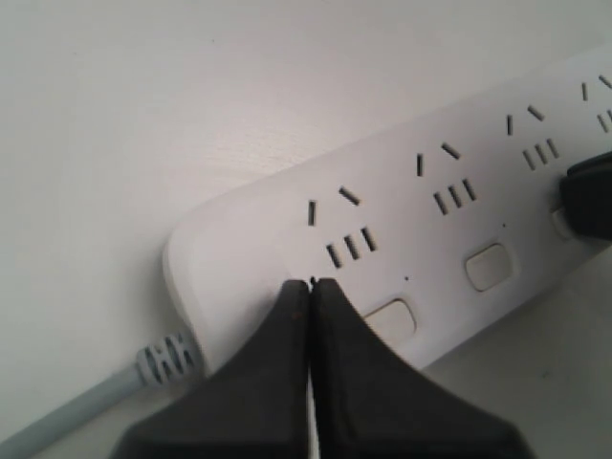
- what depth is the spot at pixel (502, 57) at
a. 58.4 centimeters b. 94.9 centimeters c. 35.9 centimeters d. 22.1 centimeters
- d
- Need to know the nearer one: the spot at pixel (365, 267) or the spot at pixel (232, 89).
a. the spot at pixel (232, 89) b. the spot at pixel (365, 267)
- b
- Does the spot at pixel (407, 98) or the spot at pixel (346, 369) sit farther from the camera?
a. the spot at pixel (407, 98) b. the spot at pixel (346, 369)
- a
